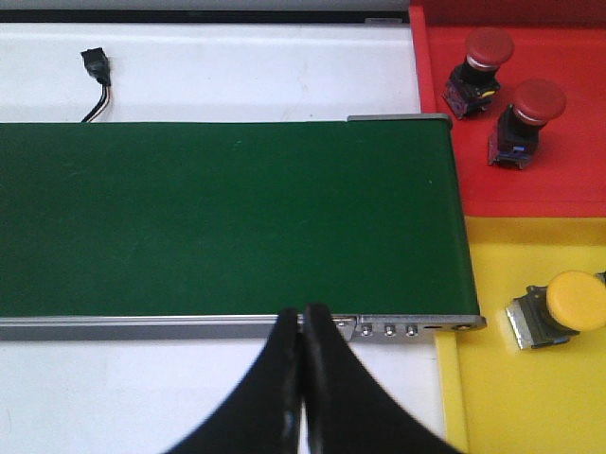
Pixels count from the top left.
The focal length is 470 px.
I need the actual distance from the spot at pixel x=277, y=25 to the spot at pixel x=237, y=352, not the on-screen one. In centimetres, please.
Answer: 33.6 centimetres
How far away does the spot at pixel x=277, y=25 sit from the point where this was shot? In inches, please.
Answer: 19.4 inches
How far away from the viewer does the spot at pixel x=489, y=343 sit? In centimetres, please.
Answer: 34.8 centimetres
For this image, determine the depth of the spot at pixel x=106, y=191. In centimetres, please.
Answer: 33.1 centimetres
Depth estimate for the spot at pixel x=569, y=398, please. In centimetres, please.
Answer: 33.0 centimetres
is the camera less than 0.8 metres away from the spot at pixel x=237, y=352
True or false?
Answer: True
